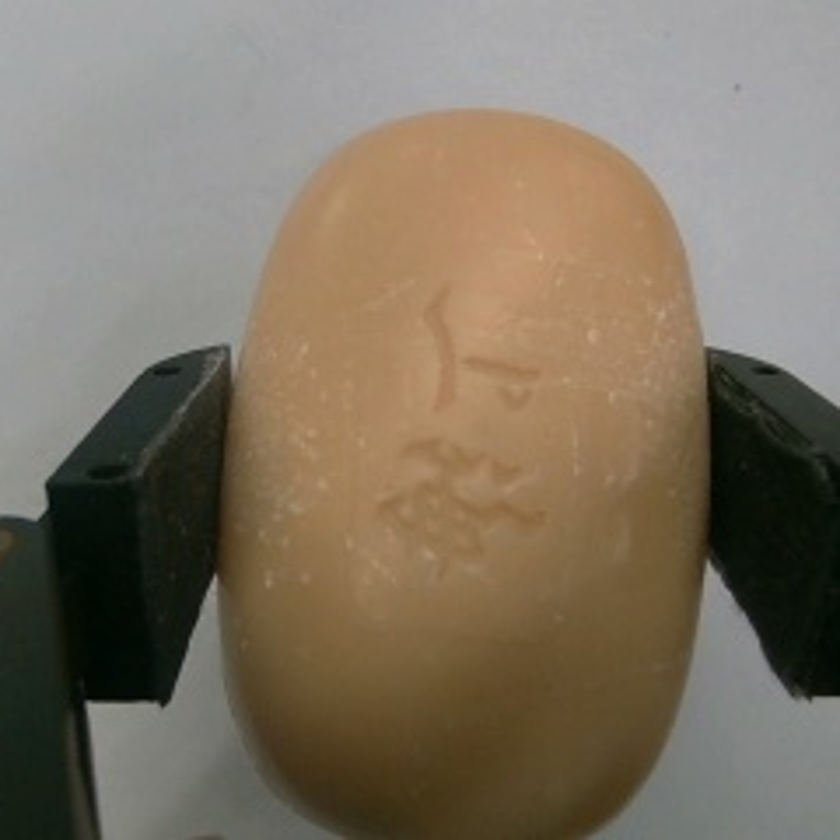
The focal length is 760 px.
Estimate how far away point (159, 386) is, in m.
0.09
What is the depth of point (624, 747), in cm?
7.8
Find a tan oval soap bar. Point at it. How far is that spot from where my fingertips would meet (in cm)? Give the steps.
Where the fingertips would meet: at (443, 387), depth ≈ 10.8 cm
Tan oval soap bar: at (467, 456), depth ≈ 7.5 cm
Ahead = object depth - fingertip depth = 7.5 - 10.8 = -3.3 cm
Right of the fingertips ≈ 0.1 cm
Down from the fingertips ≈ 0.8 cm
Straight-line distance = √(ahead² + right² + down²) = √((-3.3)² + 0.1² + 0.8²) = 3.4 cm
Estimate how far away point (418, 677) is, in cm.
7.3
